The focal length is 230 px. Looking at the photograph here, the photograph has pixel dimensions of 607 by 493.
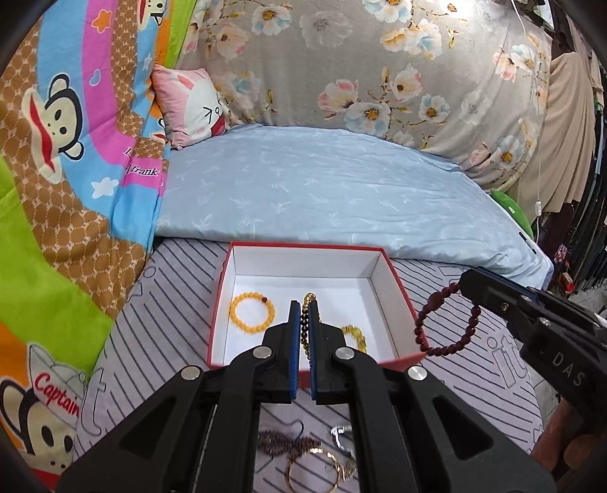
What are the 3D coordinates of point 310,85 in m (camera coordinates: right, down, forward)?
(0.028, -0.705, 0.849)

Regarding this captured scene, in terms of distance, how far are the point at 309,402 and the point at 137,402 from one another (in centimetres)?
19.8

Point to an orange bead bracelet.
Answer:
(251,313)

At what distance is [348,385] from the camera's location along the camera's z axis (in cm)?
6.7

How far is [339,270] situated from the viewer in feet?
1.189

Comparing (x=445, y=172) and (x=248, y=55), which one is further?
(x=445, y=172)

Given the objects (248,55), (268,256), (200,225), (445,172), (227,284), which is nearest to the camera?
(227,284)

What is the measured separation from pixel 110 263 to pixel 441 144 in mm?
1358

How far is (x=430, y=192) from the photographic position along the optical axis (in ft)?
2.212

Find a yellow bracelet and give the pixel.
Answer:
[355,336]

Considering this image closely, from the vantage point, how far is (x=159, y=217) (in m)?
0.380

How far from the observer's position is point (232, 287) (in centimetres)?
32.4

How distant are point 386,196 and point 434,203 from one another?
0.181 meters

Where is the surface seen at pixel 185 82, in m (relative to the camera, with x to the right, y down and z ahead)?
(-0.428, -0.596, 0.610)

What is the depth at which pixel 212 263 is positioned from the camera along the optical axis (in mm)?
359

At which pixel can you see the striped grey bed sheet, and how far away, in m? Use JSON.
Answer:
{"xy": [167, 334], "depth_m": 0.247}

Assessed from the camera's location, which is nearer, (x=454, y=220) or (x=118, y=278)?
(x=118, y=278)

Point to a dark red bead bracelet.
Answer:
(448, 322)

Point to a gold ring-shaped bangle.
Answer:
(313, 470)

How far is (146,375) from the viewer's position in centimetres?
19.6

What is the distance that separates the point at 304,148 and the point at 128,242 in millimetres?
678

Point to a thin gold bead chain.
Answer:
(310, 300)

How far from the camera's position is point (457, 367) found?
0.816 ft
